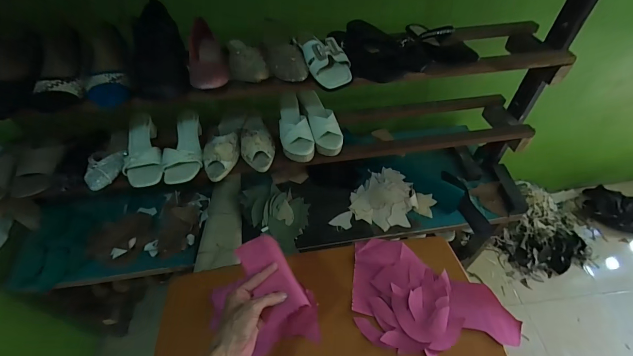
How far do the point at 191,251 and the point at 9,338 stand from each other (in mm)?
522

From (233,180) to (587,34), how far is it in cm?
170.8

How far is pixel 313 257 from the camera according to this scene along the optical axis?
2.580ft

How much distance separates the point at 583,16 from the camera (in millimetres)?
769

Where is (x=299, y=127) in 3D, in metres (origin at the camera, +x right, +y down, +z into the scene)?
(-0.045, -0.131, 0.826)

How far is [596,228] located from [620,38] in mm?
939

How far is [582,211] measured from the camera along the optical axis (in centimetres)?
174.9

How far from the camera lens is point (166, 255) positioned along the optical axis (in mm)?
918

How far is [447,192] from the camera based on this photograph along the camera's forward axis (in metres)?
1.067

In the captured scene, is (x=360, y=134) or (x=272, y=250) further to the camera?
(x=360, y=134)

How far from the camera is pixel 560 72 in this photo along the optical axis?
82.1 cm

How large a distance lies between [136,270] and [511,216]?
1168 mm

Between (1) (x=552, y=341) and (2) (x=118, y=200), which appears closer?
(2) (x=118, y=200)

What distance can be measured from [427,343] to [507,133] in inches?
25.97

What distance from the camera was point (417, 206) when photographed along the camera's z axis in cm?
103.2

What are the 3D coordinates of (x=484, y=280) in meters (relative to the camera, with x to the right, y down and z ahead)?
(0.810, 0.491, 1.525)

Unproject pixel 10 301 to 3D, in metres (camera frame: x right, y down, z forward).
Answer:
(-0.849, 0.343, 0.881)

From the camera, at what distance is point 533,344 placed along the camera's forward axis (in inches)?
52.30

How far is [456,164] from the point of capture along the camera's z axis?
1.164m

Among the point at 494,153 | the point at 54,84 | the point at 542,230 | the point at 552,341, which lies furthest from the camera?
the point at 542,230

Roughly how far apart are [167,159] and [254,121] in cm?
26.3

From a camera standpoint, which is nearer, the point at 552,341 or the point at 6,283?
the point at 6,283

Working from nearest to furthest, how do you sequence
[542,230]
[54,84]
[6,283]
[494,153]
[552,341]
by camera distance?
1. [54,84]
2. [6,283]
3. [494,153]
4. [552,341]
5. [542,230]
